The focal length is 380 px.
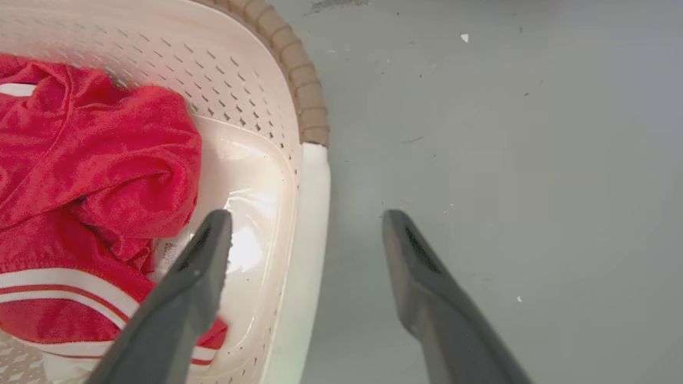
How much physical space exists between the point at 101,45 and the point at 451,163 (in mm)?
237

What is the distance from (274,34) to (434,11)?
0.571 feet

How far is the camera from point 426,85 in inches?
11.12

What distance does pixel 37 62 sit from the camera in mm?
224

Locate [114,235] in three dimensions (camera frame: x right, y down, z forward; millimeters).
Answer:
(-150, 29, 236)

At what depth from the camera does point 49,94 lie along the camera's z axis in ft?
0.706

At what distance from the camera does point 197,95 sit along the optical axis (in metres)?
0.236

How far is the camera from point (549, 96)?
0.918ft

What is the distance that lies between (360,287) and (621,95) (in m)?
0.223

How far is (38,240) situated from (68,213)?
2.3cm

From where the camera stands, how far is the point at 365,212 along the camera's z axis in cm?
27.1

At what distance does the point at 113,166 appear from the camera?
21.7cm

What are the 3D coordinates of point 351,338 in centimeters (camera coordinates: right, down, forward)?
(0.6, 10.0, 25.8)

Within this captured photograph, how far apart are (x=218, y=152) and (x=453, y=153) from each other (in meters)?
0.167

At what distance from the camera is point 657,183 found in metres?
0.271

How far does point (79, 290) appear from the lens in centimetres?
21.7

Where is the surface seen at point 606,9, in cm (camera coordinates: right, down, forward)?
(18.6, -12.9, 28.6)
